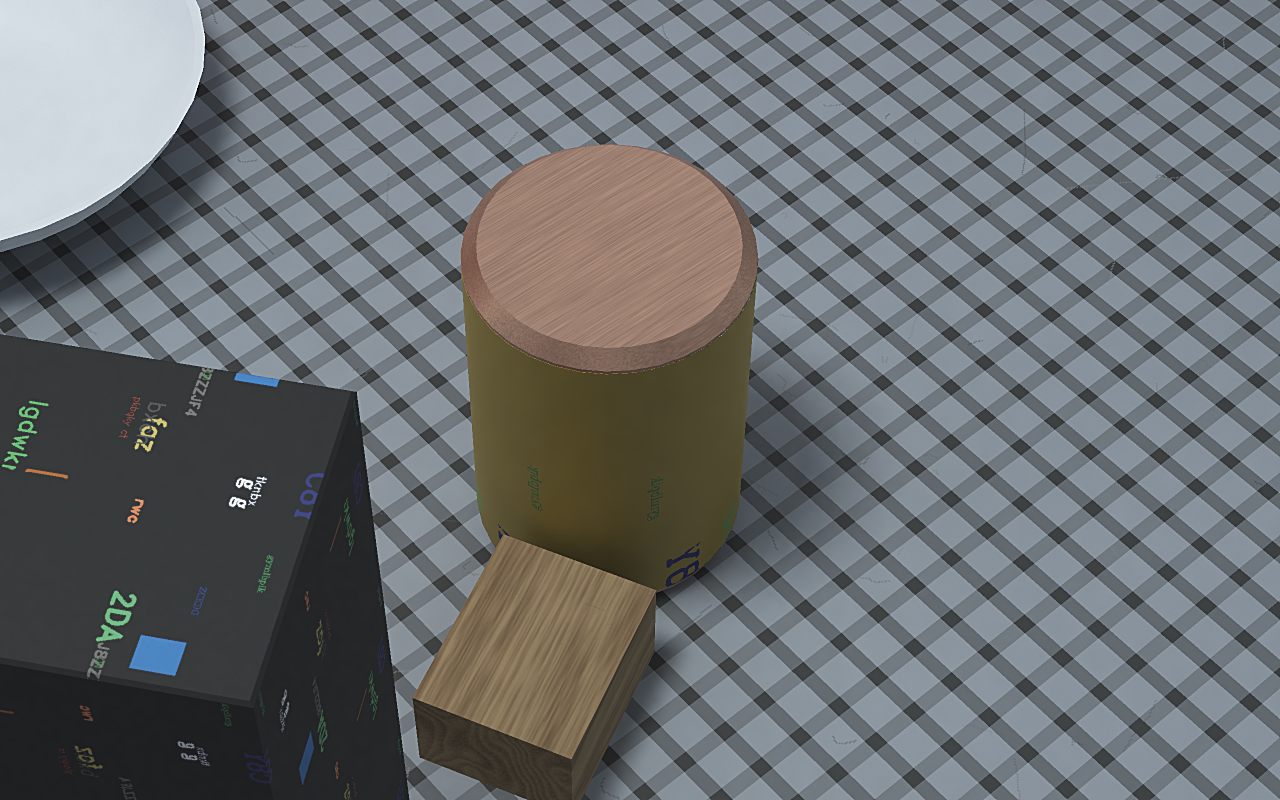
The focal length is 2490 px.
camera to the can seen at (610, 358) distance pls
I need it in centimetres.
59.7 cm

Along the viewing direction, how far away is the block seen at (535, 673) (centimetres)?
63.4 cm

depth from camera for the point at (682, 578)
I need it in centimetres.
68.1 cm

Between the point at (121, 690) and the point at (645, 141), which is nearer the lens?
the point at (121, 690)

